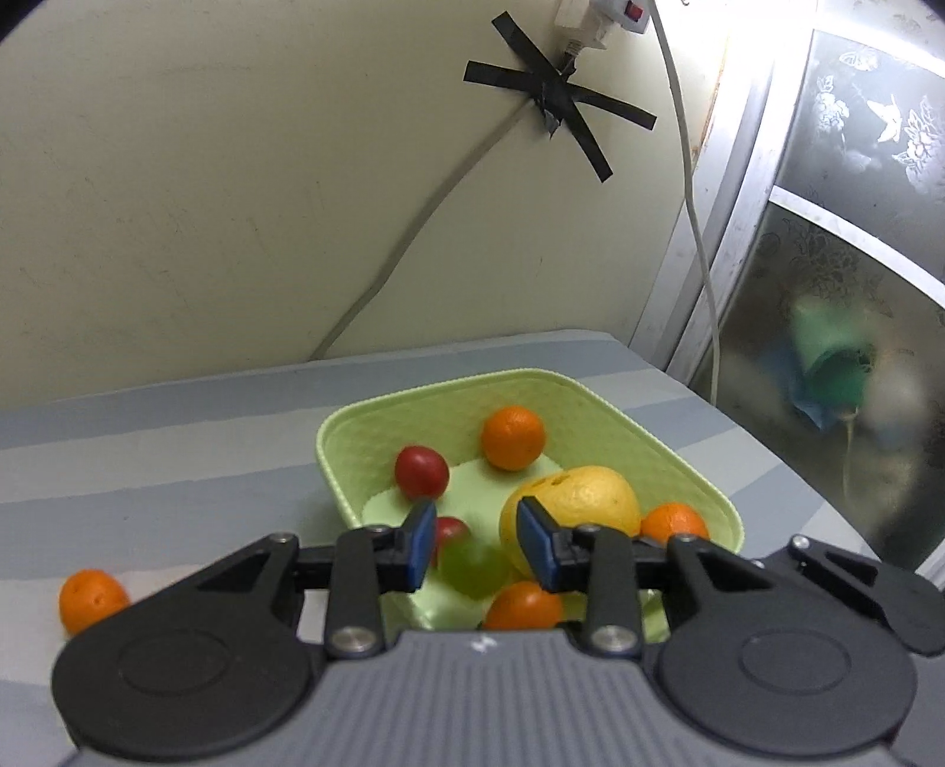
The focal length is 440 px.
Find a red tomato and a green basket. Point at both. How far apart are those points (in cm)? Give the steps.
Red tomato: at (421, 472), depth: about 22.4 cm
Green basket: at (359, 441), depth: about 21.8 cm
Difference in the image plane: about 3.5 cm
Depth difference = 22.4 - 21.8 = 0.6 cm
Total distance = sqrt(difference in the image plane^2 + depth difference^2) = sqrt(3.5^2 + 0.6^2) = 3.6 cm
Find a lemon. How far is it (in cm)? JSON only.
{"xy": [589, 494], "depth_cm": 17.6}
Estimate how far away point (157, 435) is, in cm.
23.2
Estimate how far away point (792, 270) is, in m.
0.427
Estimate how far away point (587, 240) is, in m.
0.444
